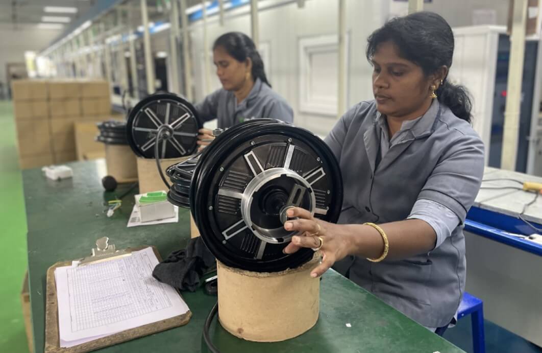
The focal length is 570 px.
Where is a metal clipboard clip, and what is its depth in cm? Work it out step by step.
Position in the image: (103, 253)
Opposite edges: (79, 261), (130, 253)
Apparent span = sqrt((130 - 79)**2 + (261 - 253)**2) = 52 px
Real span ~ 11.7 cm
Distance = focal length * real span / apparent span = 570 * 11.7 / 52 = 128.2 cm
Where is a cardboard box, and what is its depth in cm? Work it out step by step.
Position in the image: (88, 141)
Opposite edges: (83, 121), (92, 158)
Apparent span = sqrt((92 - 83)**2 + (158 - 121)**2) = 38 px
Real span ~ 24.2 cm
Distance = focal length * real span / apparent span = 570 * 24.2 / 38 = 363.0 cm
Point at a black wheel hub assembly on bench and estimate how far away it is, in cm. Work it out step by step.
Position in the image: (258, 192)
Opposite edges: (194, 216), (336, 161)
Apparent span = sqrt((336 - 194)**2 + (216 - 161)**2) = 152 px
Real span ~ 25.3 cm
Distance = focal length * real span / apparent span = 570 * 25.3 / 152 = 94.9 cm
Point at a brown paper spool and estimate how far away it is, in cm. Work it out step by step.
Position in the image: (268, 302)
Opposite edges: (218, 304), (319, 300)
Apparent span = sqrt((319 - 218)**2 + (304 - 300)**2) = 101 px
Real span ~ 17.3 cm
Distance = focal length * real span / apparent span = 570 * 17.3 / 101 = 97.6 cm
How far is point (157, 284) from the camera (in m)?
1.153
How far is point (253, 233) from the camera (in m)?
0.951
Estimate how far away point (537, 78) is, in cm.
261.2
